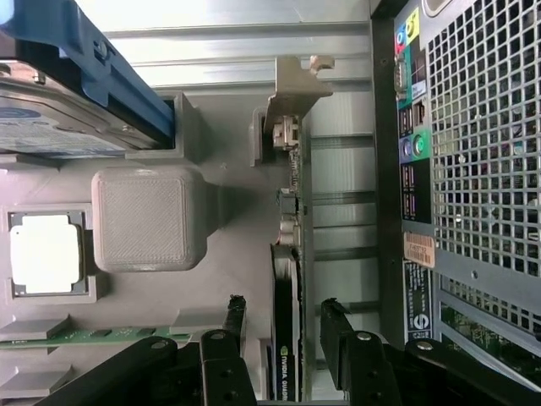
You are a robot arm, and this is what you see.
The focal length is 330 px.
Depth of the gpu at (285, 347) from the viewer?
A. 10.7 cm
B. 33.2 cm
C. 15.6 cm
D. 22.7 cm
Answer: C
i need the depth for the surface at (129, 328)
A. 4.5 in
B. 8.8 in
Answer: B
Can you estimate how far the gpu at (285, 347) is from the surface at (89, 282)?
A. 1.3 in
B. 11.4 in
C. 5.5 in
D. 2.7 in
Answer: C
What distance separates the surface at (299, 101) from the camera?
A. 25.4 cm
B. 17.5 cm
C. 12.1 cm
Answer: C
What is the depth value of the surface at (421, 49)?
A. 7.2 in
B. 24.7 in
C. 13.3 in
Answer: A
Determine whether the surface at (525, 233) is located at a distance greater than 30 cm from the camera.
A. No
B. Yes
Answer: A
